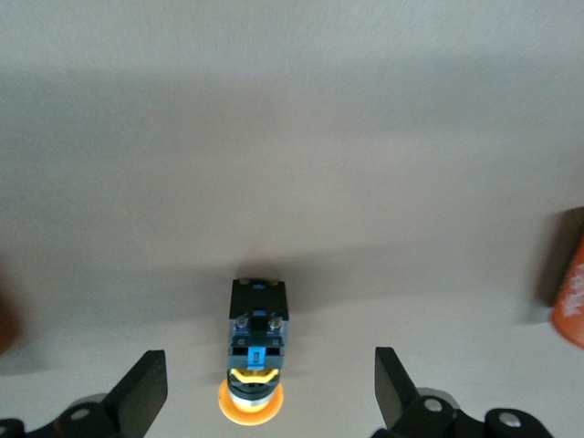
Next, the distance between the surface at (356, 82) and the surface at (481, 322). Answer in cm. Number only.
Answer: 17.8
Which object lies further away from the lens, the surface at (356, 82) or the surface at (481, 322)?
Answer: surface at (481, 322)
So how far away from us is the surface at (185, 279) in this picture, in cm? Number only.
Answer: 19.5
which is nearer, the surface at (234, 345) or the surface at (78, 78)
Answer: surface at (78, 78)
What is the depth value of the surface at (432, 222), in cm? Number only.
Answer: 19.4
